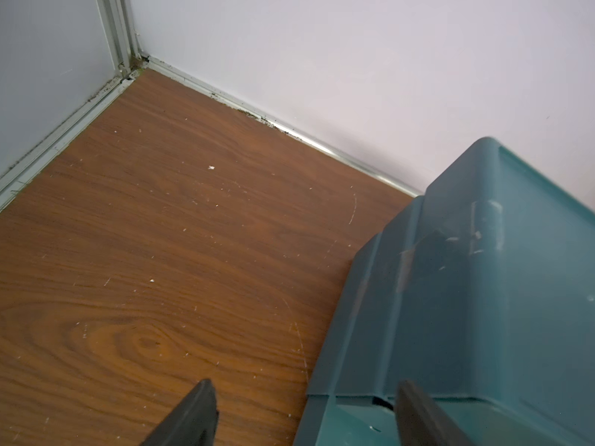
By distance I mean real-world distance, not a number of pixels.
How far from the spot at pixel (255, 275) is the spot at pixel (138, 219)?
about 15.8 cm

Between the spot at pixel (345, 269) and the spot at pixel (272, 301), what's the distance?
about 12.7 cm

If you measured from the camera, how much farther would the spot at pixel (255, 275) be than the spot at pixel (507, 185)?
about 14.9 cm

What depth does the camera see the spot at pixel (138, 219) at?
about 31.9 cm

